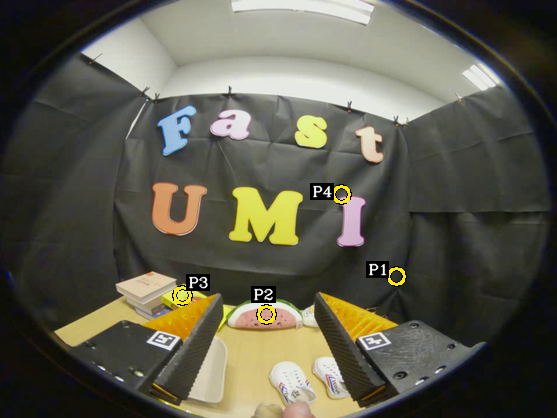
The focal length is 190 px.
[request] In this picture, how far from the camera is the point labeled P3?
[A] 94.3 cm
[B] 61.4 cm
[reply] [B] 61.4 cm
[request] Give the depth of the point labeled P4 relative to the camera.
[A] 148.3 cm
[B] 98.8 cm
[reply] [B] 98.8 cm
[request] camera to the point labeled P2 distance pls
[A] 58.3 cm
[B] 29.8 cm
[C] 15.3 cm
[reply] [A] 58.3 cm
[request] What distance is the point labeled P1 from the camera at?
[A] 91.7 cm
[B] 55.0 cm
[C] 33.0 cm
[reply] [A] 91.7 cm
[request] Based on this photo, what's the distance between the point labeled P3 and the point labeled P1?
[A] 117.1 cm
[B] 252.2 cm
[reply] [A] 117.1 cm
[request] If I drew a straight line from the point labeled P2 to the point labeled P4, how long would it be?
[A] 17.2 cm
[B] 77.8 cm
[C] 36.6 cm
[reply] [B] 77.8 cm
